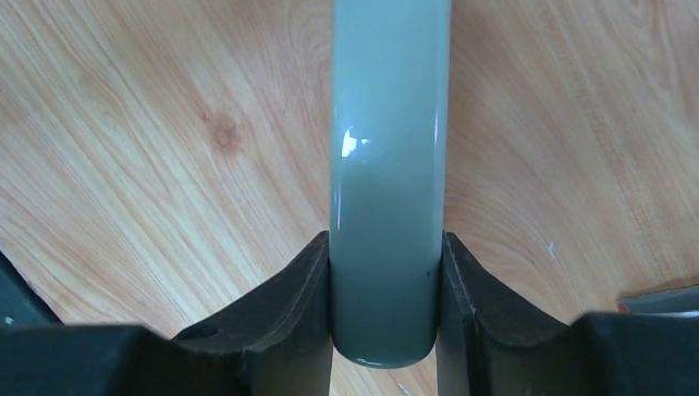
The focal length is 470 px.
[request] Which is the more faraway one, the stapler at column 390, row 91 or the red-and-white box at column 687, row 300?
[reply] The red-and-white box.
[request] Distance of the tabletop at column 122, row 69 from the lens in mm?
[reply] Approx. 168 millimeters.
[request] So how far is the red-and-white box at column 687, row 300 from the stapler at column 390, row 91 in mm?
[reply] Approx. 140 millimeters.
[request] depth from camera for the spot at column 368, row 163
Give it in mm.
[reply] Approx. 108 millimeters.
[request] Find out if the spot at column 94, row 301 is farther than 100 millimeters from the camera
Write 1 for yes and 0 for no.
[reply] 1
